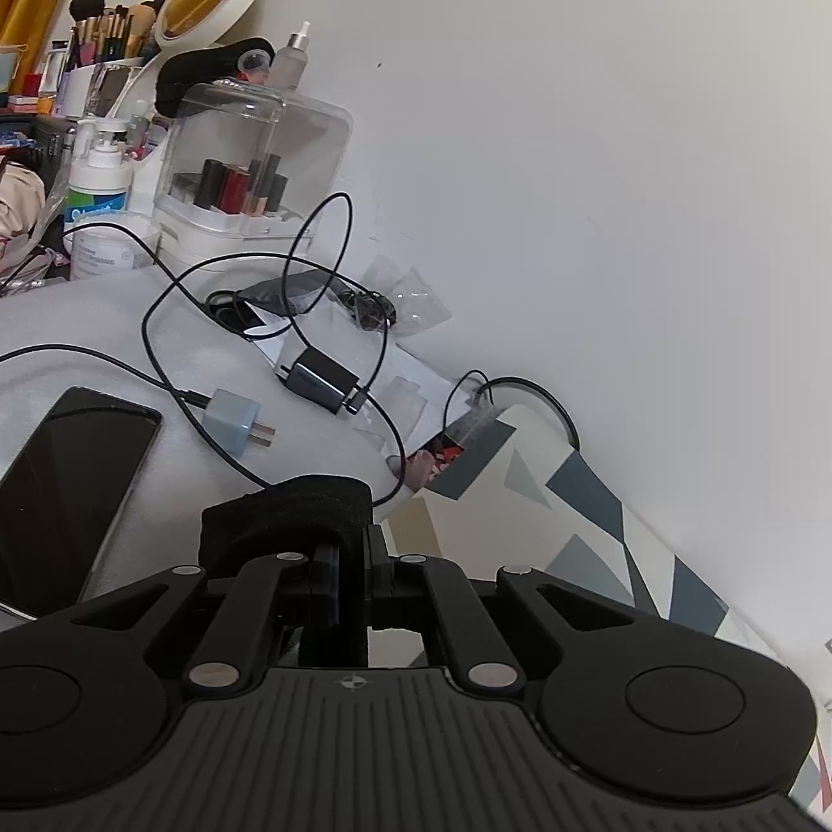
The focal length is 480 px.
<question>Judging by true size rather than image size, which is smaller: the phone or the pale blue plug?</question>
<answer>pale blue plug</answer>
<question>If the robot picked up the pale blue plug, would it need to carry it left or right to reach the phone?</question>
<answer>left</answer>
